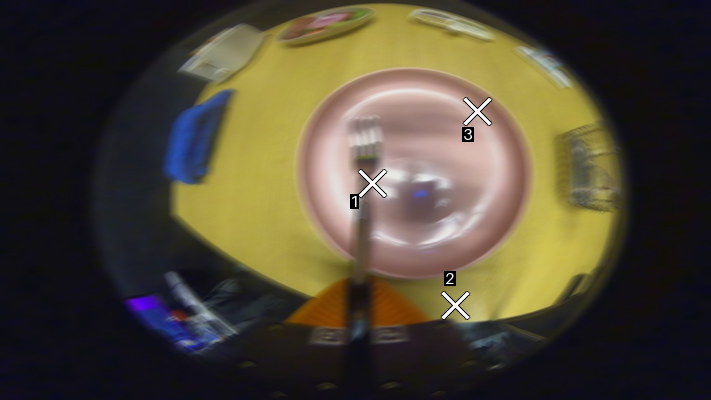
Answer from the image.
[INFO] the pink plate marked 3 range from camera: 121 millimeters.
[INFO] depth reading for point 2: 145 millimeters.
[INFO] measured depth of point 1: 159 millimeters.
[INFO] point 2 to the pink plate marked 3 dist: 233 millimeters.
